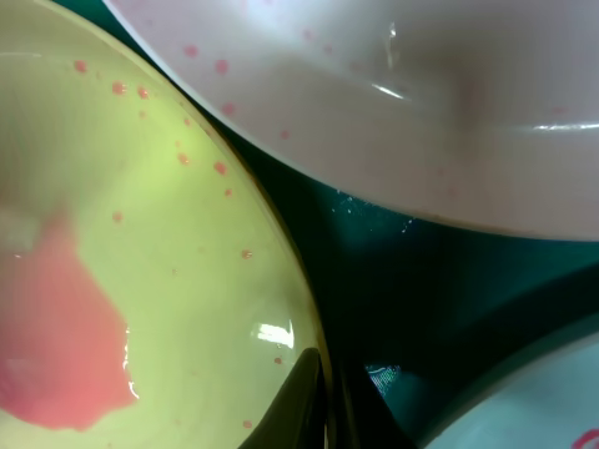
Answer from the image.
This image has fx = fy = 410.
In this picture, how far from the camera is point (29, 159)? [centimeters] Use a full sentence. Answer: Point (29, 159) has a depth from the camera of 12 cm.
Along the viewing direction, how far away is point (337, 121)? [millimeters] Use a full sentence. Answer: The distance from the camera to point (337, 121) is 89 mm.
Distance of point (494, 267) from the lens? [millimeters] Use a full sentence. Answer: The distance between the lens and point (494, 267) is 92 mm.
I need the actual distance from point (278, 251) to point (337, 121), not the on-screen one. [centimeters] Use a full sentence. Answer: The direct distance between point (278, 251) and point (337, 121) works out to 4 cm.
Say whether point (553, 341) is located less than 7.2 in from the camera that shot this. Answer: Yep
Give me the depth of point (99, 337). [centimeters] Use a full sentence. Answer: Point (99, 337) sits 13 cm from the camera.
